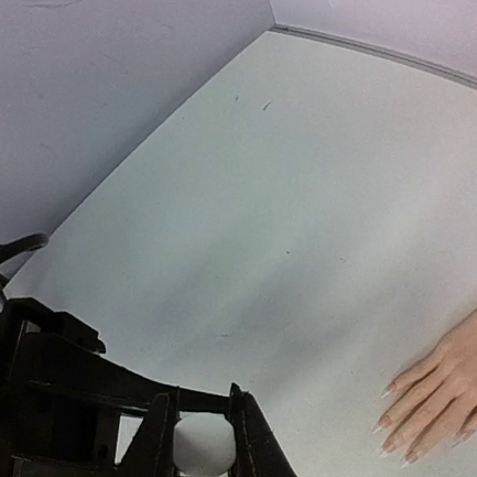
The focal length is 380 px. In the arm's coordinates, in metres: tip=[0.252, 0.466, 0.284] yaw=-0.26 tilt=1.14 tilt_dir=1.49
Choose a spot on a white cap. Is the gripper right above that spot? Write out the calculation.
White cap: at (204, 445)
Where the gripper would land: (320, 433)
Offset right in the image ≈ 0.002 m
Offset up in the image ≈ -0.012 m
Image right, in the arm's axes = (cos(yaw), sin(yaw)) = (cos(-0.26), sin(-0.26)) = (0.966, -0.257)
Image up, in the arm's axes = (-sin(yaw), cos(yaw)) = (0.257, 0.966)
Move = offset right * image right + offset up * image up = 0.002 * (0.966, -0.257) + (-0.012) * (0.257, 0.966) = (-0.001, -0.012) m
New position = tip + move = (0.252, 0.466) + (-0.001, -0.012) = (0.251, 0.454) m
Length of the move = sqrt((-0.001)^2 + (-0.012)^2) = 0.012 m
Lined up (within 0.02 m)? 0.012 < 0.02, so yes
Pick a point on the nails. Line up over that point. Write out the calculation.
Nails: at (380, 426)
Where the gripper would land: (320, 433)
Offset right in the image ≈ 0.057 m
Offset up in the image ≈ -0.003 m
Image right, in the arm's axes = (cos(yaw), sin(yaw)) = (cos(-0.26), sin(-0.26)) = (0.966, -0.257)
Image up, in the arm's axes = (-sin(yaw), cos(yaw)) = (0.257, 0.966)
Move = offset right * image right + offset up * image up = 0.057 * (0.966, -0.257) + (-0.003) * (0.257, 0.966) = (0.054, -0.018) m
New position = tip + move = (0.252, 0.466) + (0.054, -0.018) = (0.306, 0.448) m
Length of the move = sqrt(0.054^2 + (-0.018)^2) = 0.057 m
Lined up before the move (within 0.02 m)? 0.057 >= 0.02, so no
